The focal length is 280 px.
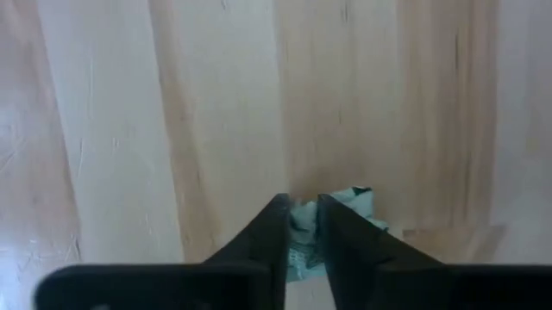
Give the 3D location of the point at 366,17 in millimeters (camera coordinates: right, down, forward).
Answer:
(31, -50, 99)

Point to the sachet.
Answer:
(358, 207)

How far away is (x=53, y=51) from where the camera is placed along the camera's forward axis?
0.352ft

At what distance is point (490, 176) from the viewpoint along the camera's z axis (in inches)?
4.13

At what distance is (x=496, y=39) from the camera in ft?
0.321

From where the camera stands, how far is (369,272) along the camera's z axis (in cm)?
5.9

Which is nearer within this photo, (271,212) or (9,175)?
(271,212)

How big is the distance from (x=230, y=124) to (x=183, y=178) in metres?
0.029

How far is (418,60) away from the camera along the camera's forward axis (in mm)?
100

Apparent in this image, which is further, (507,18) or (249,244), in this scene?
(507,18)

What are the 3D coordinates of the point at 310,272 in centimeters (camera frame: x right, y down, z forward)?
(1.2, 4.5, 11.0)

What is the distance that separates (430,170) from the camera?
0.347 feet

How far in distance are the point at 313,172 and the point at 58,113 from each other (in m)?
0.105

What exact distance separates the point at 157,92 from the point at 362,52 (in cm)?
7.9

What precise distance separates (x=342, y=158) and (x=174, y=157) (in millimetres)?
66

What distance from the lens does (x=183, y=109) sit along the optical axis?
108 mm

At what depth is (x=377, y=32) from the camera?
0.100 m
